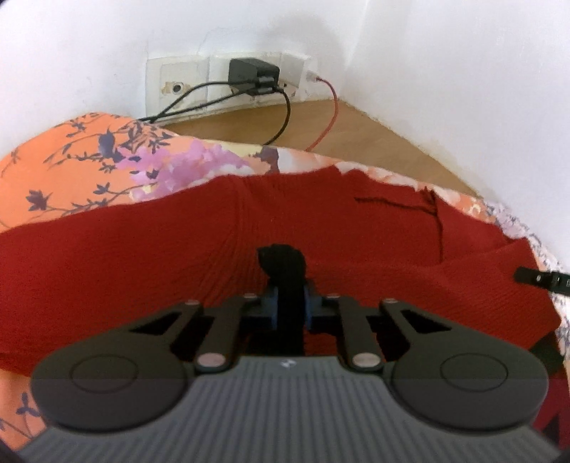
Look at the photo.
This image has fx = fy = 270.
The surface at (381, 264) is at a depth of 212 mm.
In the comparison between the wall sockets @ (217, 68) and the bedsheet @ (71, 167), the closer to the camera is the bedsheet.
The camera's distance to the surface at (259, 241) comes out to 196 mm.
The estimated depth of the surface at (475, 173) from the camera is 412 mm.
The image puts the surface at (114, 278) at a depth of 146 mm.
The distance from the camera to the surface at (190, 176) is 231 mm.
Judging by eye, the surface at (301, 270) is 126 mm from the camera.
